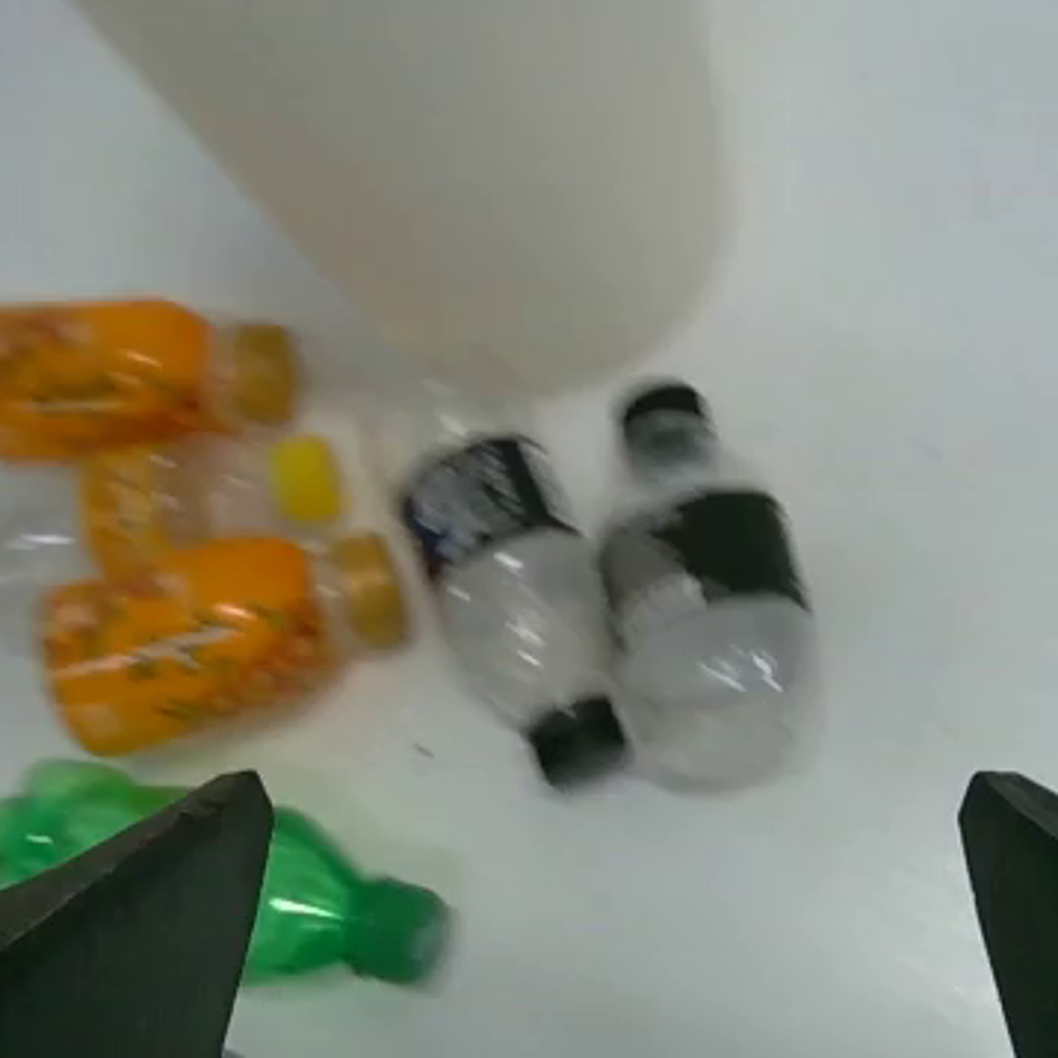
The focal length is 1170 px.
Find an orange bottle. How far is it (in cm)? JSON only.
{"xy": [63, 379], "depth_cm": 42.5}
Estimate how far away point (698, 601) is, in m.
0.338
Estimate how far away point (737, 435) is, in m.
0.420
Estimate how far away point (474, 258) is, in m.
0.371
